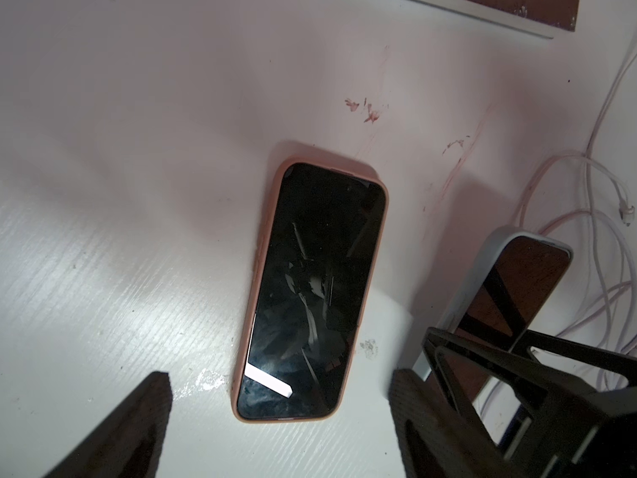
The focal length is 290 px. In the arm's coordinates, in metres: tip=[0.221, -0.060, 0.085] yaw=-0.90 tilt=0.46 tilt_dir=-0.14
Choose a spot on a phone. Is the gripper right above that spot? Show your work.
Phone: at (322, 225)
Going straight down, the gripper lands at: (236, 293)
Gap right in the image ≈ 0.051 m
Gap up in the image ≈ 0.036 m
Image right, in the arm's axes = (cos(yaw), sin(yaw)) = (cos(-0.90), sin(-0.90)) = (0.622, -0.783)
Image up, in the arm's axes = (-sin(yaw), cos(yaw)) = (0.783, 0.622)
Move = gap right · image right + gap up · image up = 0.051 · (0.622, -0.783) + 0.036 · (0.783, 0.622) = (0.060, -0.018) m
New position = tip + move = (0.221, -0.060) + (0.060, -0.018) = (0.281, -0.078) m
Length of the move = √(0.060² + (-0.018)²) = 0.063 m
Lined up (within 0.02 m)? 0.063 ≥ 0.02, so no
